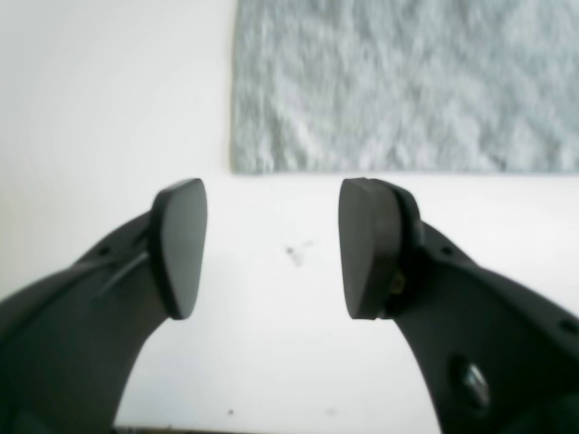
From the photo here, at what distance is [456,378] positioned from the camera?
7.3 cm

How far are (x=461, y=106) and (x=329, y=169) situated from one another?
0.09m

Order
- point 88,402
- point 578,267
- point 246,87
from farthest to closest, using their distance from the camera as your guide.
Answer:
point 246,87, point 578,267, point 88,402

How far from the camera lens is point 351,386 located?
0.17 meters

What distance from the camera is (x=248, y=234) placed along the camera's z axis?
19.7 centimetres

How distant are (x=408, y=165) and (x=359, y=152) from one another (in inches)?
1.15

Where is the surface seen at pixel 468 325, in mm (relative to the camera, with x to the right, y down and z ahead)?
(37, 23, 69)

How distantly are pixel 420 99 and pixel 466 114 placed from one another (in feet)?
0.09

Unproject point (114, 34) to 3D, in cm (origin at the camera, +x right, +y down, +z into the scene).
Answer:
(-13.1, -13.7, 24.1)

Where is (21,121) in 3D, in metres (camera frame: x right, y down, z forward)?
(-0.196, -0.070, 0.233)

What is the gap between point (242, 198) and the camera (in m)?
0.20

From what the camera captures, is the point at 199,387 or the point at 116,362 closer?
the point at 116,362

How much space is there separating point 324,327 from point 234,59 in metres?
0.18

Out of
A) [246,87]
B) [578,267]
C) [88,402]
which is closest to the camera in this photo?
[88,402]

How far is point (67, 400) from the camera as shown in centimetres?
6.1

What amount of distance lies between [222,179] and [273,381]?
0.397ft

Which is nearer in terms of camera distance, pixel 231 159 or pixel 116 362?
pixel 116 362

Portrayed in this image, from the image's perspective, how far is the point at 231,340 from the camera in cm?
18.4

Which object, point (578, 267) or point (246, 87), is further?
point (246, 87)

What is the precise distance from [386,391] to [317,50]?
208 mm

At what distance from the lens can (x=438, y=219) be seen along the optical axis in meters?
0.18

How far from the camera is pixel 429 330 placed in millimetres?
80

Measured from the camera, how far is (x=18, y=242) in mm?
211
